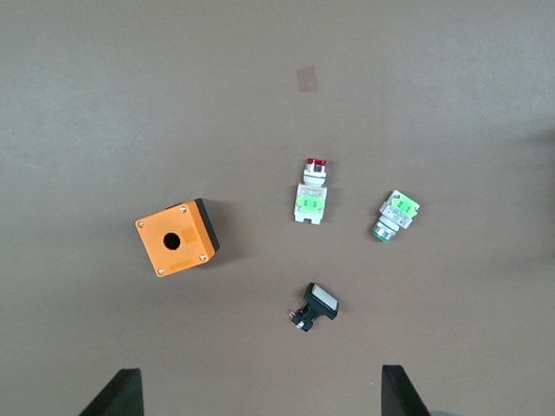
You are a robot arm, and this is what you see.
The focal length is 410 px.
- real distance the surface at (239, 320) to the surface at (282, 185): 20.2 cm
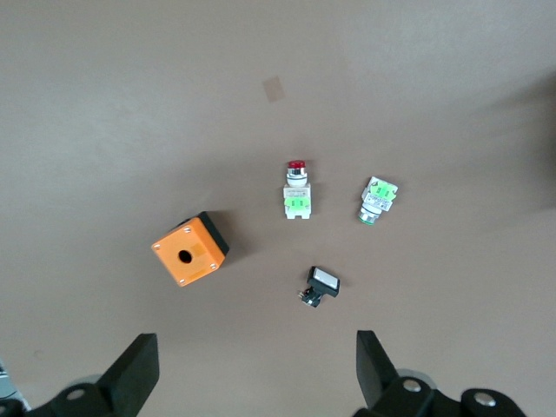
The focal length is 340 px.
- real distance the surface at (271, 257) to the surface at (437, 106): 31.9 cm
